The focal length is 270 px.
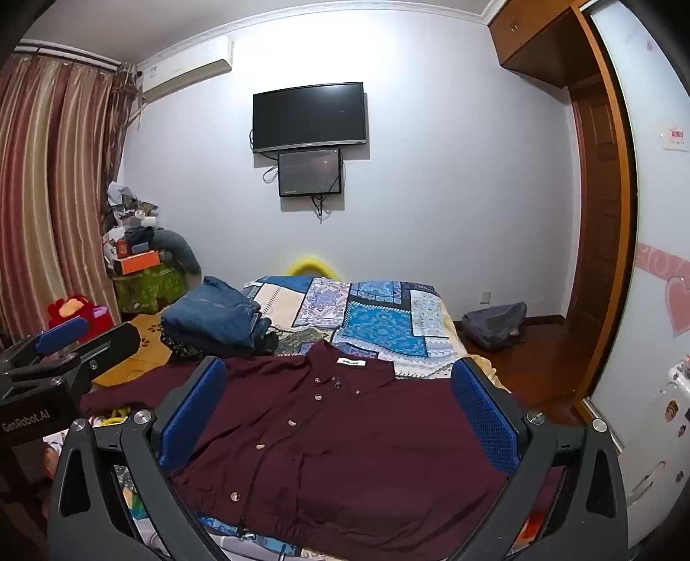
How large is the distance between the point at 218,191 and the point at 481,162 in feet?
5.967

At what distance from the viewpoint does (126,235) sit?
4.424 feet

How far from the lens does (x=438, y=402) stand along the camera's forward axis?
422 mm

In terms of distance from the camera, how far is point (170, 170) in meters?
1.599

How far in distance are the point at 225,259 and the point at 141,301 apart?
2.263 feet

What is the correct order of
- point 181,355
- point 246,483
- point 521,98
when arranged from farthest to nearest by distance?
point 521,98 > point 181,355 > point 246,483

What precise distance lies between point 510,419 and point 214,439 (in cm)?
39.8

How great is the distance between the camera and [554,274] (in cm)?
169.7

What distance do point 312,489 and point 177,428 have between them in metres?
0.252

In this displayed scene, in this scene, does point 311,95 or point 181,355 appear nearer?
point 181,355

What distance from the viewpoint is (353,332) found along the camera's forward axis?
0.764 m

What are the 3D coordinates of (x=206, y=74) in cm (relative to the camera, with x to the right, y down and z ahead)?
(-101.7, -156.2, 135.6)

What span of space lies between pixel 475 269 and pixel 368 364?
1.466 metres

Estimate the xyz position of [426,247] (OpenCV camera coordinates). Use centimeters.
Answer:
(54.0, -21.9, 170.8)

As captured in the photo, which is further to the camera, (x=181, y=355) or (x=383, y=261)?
(x=383, y=261)

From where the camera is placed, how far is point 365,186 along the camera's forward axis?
1.612 m

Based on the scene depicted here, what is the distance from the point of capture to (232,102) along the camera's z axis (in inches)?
57.40

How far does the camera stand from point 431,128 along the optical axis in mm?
1474

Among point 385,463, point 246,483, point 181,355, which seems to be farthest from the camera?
point 181,355

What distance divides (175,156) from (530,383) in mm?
2808

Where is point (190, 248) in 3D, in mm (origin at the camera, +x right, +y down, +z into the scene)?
(-1109, -236, 1684)

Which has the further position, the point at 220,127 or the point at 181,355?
the point at 220,127

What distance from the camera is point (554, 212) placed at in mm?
1559
